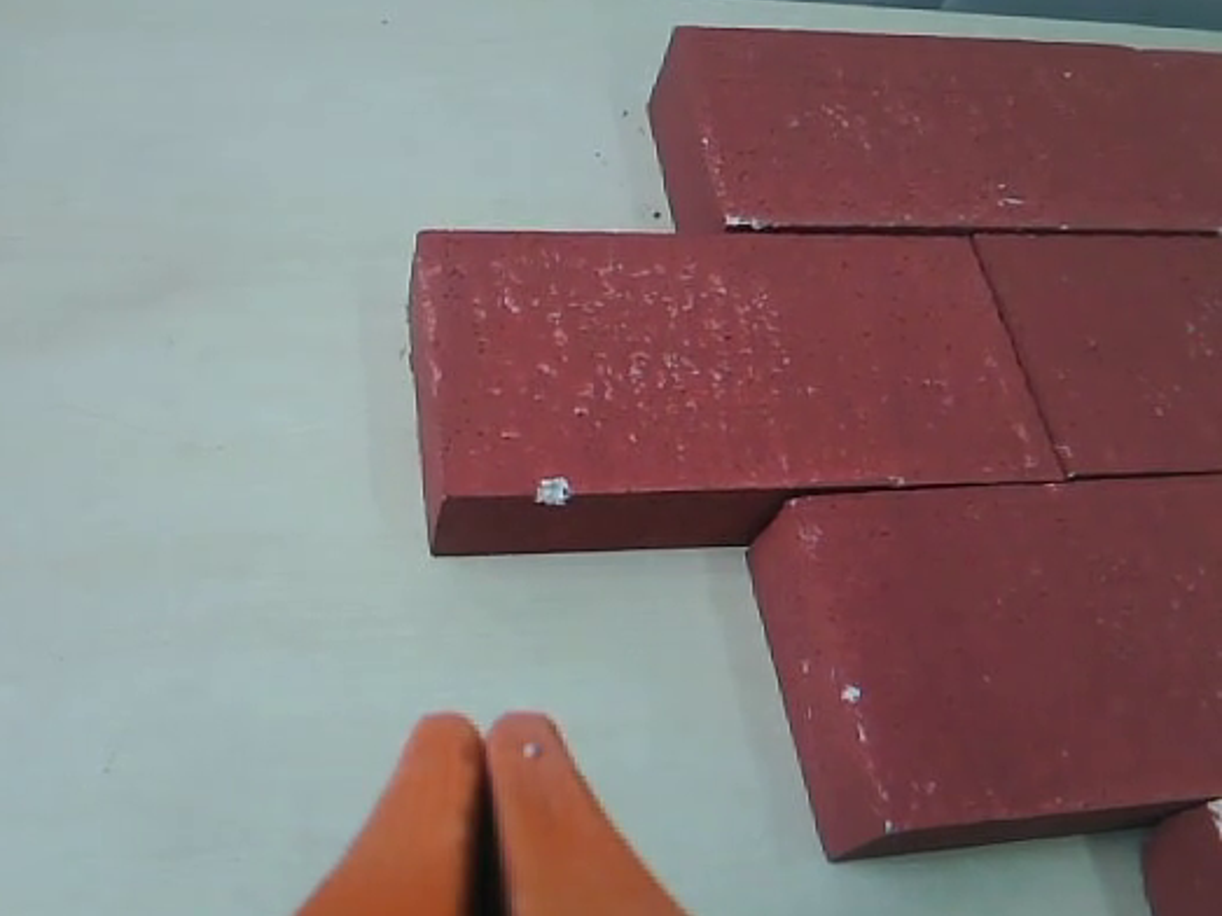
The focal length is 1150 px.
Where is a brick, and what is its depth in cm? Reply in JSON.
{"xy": [996, 655], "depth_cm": 39.6}
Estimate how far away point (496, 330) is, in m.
0.434
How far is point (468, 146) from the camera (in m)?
0.543
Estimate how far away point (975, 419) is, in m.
0.443
